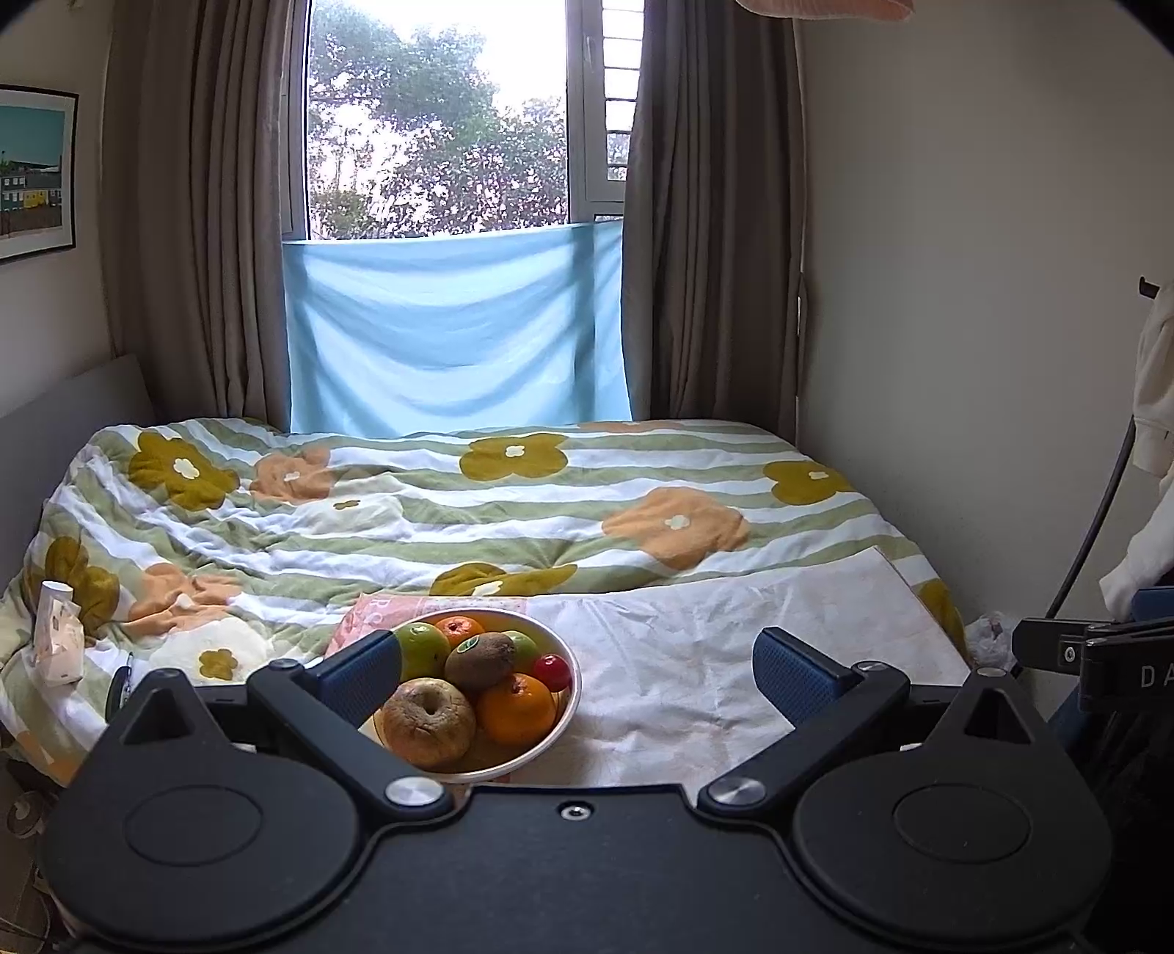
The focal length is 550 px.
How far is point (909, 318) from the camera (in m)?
1.052
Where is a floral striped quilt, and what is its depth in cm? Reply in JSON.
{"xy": [177, 528], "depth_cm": 97.2}
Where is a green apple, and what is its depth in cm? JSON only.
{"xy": [425, 647], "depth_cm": 41.4}
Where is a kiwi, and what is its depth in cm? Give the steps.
Pixel: (478, 664)
Edge pixels: (468, 639), (491, 684)
Size in pixels = √((491 − 468)² + (684 − 639)²) = 51 px
Physical size ≈ 3.9 cm
Distance = focal length × physical size ÷ size in pixels = 550 × 3.9 ÷ 51 = 42.1 cm
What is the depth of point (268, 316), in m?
1.422
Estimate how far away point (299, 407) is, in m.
1.664
